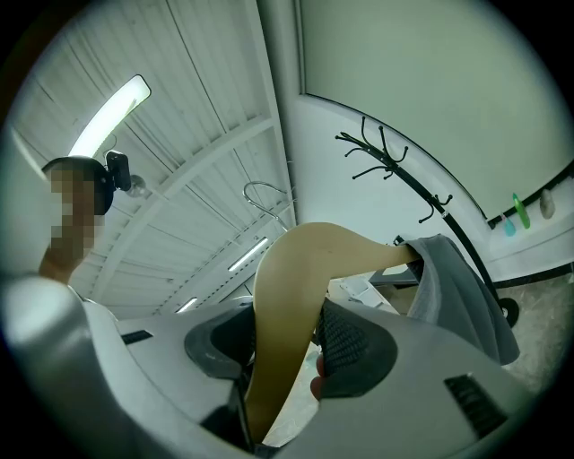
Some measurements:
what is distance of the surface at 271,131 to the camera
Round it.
148 centimeters
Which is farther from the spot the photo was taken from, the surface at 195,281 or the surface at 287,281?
the surface at 195,281
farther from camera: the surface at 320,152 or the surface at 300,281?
the surface at 320,152
